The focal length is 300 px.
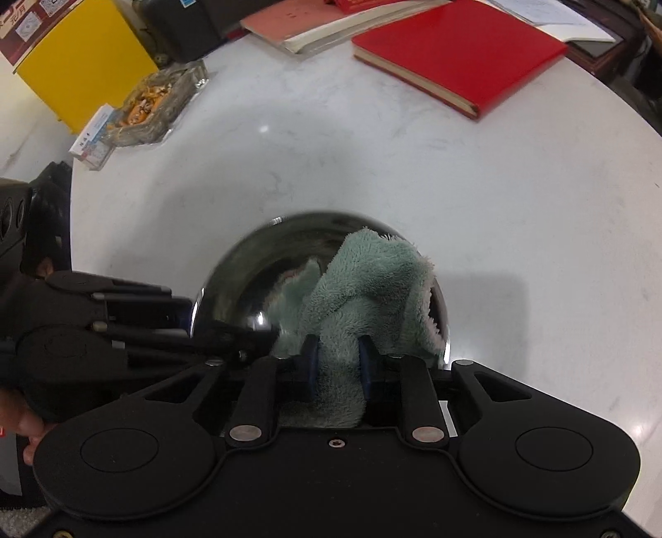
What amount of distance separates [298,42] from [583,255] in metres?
0.374

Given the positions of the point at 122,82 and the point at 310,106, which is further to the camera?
the point at 122,82

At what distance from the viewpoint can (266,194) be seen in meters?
0.254

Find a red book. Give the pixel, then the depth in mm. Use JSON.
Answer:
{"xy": [459, 49], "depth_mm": 260}

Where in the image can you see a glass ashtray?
(161, 103)

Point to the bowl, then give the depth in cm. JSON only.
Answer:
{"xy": [257, 282], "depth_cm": 16.7}

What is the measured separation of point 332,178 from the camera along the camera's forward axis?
0.247 meters

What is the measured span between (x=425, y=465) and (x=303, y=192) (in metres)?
0.227

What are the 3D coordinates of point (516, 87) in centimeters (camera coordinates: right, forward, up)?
(19.1, 24.5, 19.4)

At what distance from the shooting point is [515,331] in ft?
0.583

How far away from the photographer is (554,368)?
6.39 inches

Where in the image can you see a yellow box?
[83,54]

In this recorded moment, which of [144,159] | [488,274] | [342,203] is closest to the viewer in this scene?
[488,274]

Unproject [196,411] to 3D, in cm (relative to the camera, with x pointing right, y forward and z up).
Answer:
(-3.3, 6.2, -3.3)

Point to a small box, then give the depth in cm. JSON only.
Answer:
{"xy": [93, 138], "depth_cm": 32.7}

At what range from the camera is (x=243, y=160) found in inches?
10.84

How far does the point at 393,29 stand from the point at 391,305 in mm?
348

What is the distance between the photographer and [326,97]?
289mm

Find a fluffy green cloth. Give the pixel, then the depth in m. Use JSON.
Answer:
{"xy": [372, 282], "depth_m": 0.128}

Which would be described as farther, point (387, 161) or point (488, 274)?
point (387, 161)

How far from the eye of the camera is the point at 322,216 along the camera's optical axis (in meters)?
0.147

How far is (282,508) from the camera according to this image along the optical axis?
0.126 ft

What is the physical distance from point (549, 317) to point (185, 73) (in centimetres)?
48.2
